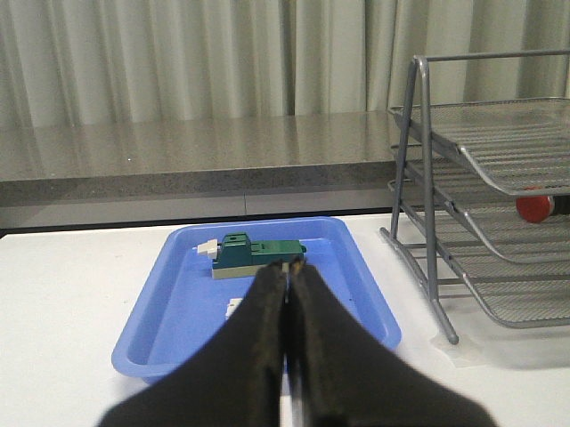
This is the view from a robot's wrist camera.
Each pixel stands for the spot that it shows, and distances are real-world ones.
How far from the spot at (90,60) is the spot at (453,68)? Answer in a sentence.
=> My estimate is 41.1 in.
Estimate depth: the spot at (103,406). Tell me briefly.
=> Depth: 14.9 in.
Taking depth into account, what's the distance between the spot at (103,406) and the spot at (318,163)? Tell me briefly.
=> 19.1 in
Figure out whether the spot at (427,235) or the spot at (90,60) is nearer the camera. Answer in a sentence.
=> The spot at (427,235) is in front.
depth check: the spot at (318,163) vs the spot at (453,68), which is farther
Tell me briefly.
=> the spot at (453,68)
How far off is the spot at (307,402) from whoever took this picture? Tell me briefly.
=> 2.7 in or so.
